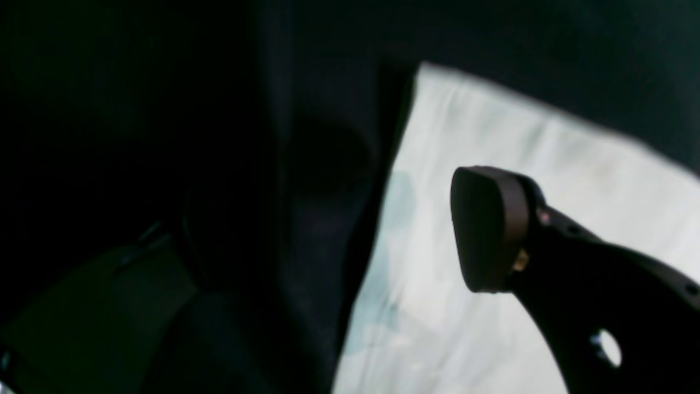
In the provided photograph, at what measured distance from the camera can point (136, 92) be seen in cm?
14.2

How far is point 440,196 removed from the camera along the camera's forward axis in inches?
6.40

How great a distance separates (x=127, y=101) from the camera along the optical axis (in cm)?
14.2

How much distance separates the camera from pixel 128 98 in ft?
0.465
